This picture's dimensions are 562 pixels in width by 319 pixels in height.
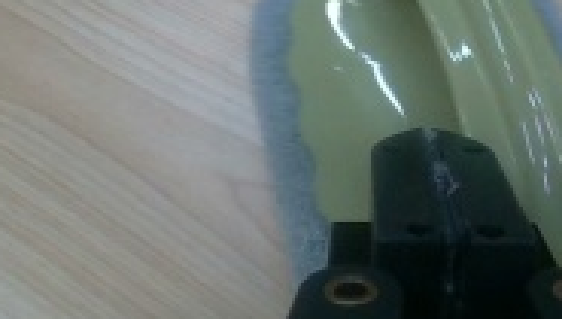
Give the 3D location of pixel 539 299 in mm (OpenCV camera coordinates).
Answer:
(29, 16, 71)

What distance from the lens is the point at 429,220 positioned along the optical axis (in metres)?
0.083

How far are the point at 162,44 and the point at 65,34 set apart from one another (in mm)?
27

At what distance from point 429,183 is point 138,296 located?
0.084 m

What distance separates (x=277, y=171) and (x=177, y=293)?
3.7 cm

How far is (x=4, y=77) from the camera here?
184mm

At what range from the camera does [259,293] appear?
15.0 centimetres

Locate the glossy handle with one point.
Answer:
(484, 19)

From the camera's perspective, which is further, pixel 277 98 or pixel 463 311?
pixel 277 98

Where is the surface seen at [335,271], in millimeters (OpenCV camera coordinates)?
(7, 13, 79)

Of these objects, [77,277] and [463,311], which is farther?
[77,277]

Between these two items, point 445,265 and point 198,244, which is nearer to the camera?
point 445,265

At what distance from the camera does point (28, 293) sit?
0.154 metres

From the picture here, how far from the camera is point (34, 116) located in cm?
17.7

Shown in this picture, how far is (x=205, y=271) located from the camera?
153mm

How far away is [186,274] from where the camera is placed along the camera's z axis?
0.502 feet

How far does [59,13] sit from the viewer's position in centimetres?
19.4
